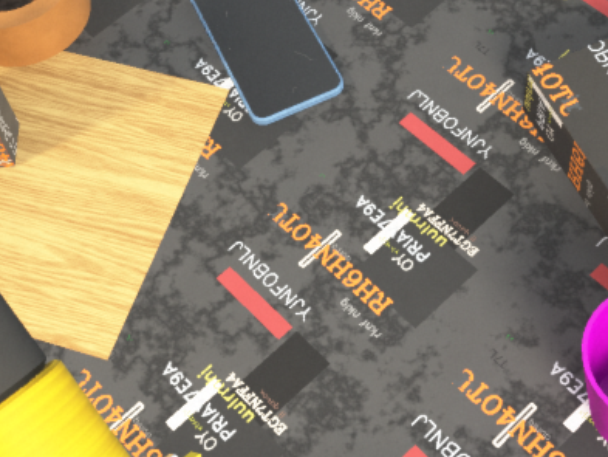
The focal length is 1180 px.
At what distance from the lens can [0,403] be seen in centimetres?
47.0

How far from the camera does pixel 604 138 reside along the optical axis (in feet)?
2.635

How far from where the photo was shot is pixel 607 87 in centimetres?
82.3

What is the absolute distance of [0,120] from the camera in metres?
0.871

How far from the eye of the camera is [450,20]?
927 mm
